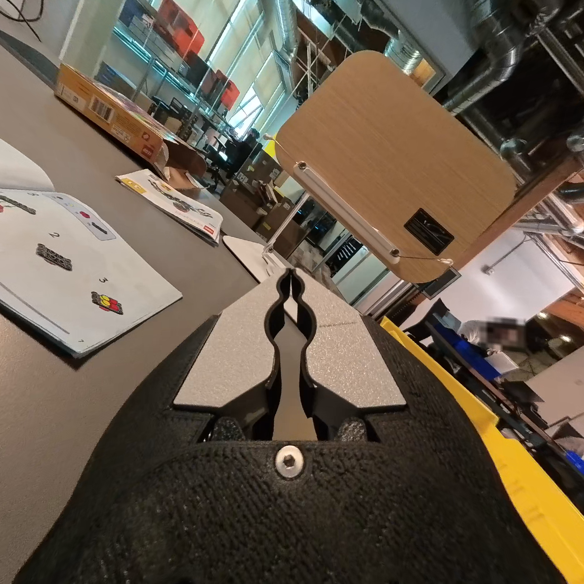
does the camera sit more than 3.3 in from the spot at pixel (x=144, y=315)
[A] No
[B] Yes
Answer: B
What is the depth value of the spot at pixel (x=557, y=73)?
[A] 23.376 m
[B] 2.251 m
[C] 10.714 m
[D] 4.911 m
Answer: B
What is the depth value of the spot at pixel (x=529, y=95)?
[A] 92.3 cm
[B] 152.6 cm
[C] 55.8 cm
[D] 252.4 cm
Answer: D
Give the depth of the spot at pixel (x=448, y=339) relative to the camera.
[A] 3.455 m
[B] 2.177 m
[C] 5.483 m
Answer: B
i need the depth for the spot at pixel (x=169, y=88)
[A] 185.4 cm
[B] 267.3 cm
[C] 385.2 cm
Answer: C
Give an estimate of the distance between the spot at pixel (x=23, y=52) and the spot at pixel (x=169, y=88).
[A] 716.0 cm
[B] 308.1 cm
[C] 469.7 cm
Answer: C
